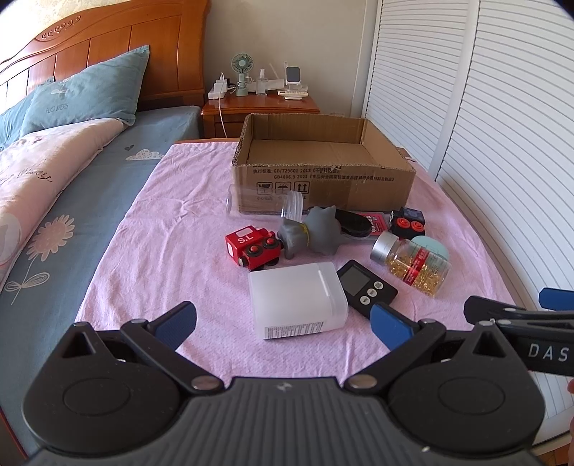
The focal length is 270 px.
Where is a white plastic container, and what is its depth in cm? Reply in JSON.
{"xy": [297, 300], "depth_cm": 22.9}
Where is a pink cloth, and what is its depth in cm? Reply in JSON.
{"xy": [166, 256], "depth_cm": 31.3}
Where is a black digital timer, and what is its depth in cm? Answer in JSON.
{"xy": [365, 288], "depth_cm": 27.7}
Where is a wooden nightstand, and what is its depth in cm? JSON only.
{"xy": [236, 109], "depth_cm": 95.6}
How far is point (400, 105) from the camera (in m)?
0.941
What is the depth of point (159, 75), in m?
0.960
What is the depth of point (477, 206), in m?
0.552
